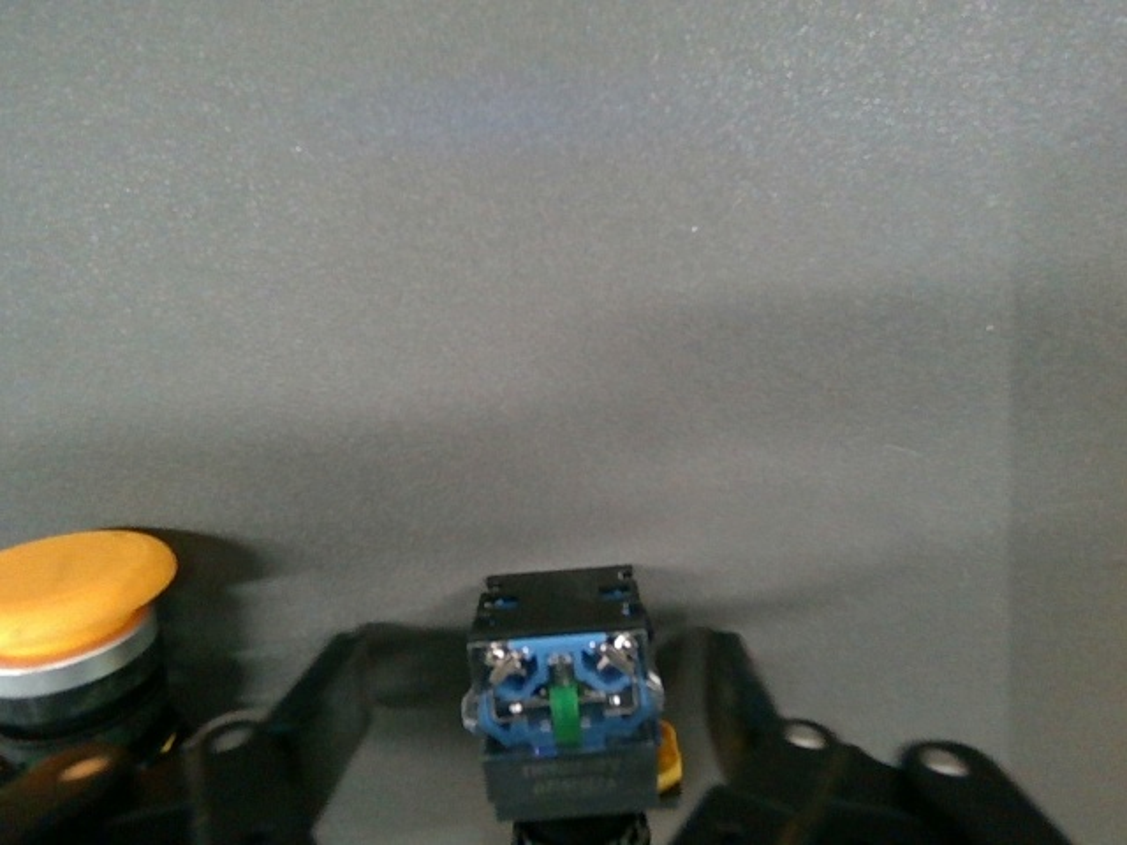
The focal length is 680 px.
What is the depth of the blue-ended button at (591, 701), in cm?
12.9
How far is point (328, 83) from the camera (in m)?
0.127
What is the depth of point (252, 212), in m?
0.132
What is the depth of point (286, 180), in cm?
13.0
